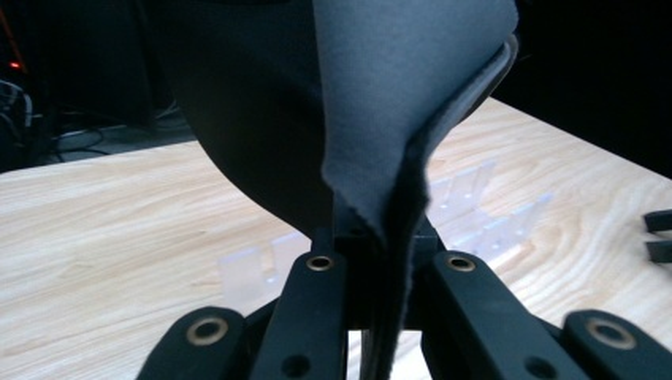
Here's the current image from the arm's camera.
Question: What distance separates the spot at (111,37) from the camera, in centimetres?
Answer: around 123.0 cm

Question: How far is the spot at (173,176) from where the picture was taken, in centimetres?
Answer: around 38.9 cm

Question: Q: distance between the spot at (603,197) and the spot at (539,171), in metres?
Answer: around 0.081 m

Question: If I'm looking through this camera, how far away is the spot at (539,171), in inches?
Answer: around 19.0 in

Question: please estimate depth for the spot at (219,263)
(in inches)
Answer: around 8.7 in

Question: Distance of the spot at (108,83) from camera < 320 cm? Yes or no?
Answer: yes

